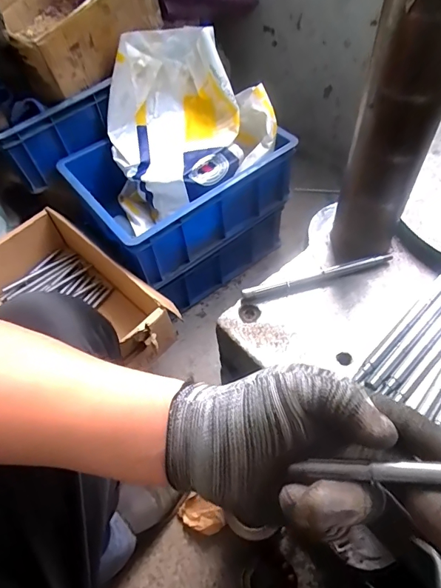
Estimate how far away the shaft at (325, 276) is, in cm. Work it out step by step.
Edge pixels: (242, 295), (392, 257)
Physical size: about 16.3 cm
Apparent size = sqrt((392 - 242)^2 + (295 - 257)^2) = 155 px
Focal length: about 420 px
Distance from the camera = focal length * physical size / apparent size = 420 * 16.3 / 155 = 44.2 cm
